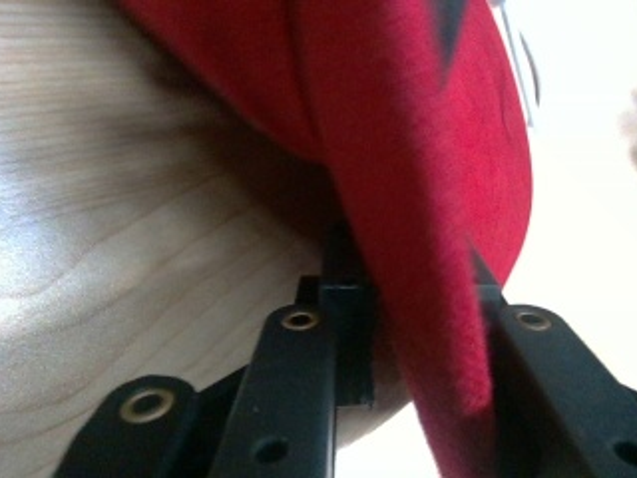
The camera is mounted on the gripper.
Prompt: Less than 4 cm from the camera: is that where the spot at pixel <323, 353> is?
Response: no

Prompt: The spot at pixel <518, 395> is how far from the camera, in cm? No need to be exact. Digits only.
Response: 6

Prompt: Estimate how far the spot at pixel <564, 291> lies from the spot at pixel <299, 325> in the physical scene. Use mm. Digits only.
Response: 178

